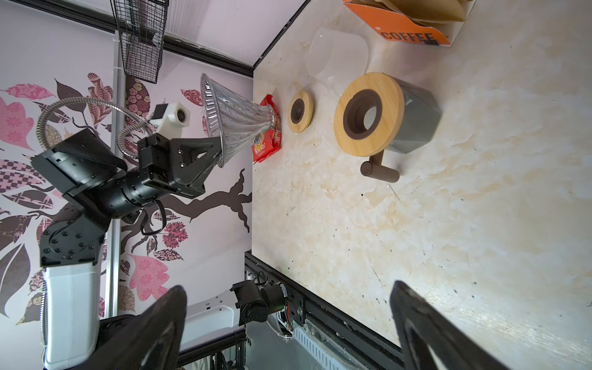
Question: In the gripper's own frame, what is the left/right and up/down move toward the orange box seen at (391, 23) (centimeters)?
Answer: 15.2 right, 13.5 up

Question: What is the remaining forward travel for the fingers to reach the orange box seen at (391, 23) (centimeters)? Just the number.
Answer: 29.0

